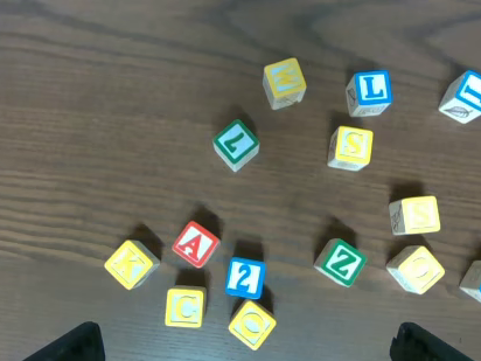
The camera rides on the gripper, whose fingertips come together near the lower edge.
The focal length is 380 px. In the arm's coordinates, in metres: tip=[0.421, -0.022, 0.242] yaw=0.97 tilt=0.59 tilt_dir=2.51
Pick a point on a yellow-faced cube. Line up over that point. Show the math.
Yellow-faced cube: at (253, 321)
Going straight down, the gripper lands at: (236, 288)
Gap right in the picture ≈ 0.014 m
Gap up in the picture ≈ -0.026 m
Picture right, in the arm's axes = (cos(yaw), sin(yaw)) = (cos(0.97), sin(0.97)) = (0.565, 0.825)
Picture up, in the arm's axes = (-sin(yaw), cos(yaw)) = (-0.825, 0.565)
Move = gap right × picture right + gap up × picture up = 0.014 × (0.565, 0.825) + (-0.026) × (-0.825, 0.565) = (0.029, -0.003) m
Target = tip + move = (0.421, -0.022) + (0.029, -0.003) = (0.450, -0.025) m
Distance to move = √(0.029² + (-0.003)²) = 0.029 m
Lined up to begin with (within 0.02 m)? 0.029 ≥ 0.02, so no
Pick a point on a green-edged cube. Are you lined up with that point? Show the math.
Green-edged cube: at (235, 141)
Going straight down, the gripper lands at: (236, 288)
Gap right in the picture ≈ -0.003 m
Gap up in the picture ≈ 0.123 m
Picture right, in the arm's axes = (cos(yaw), sin(yaw)) = (cos(0.97), sin(0.97)) = (0.565, 0.825)
Picture up, in the arm's axes = (-sin(yaw), cos(yaw)) = (-0.825, 0.565)
Move = gap right × picture right + gap up × picture up = -0.003 × (0.565, 0.825) + 0.123 × (-0.825, 0.565) = (-0.103, 0.067) m
Target = tip + move = (0.421, -0.022) + (-0.103, 0.067) = (0.318, 0.045) m
Distance to move = √((-0.103)² + 0.067²) = 0.123 m
Lined up (within 0.02 m)? 0.123 ≥ 0.02, so no
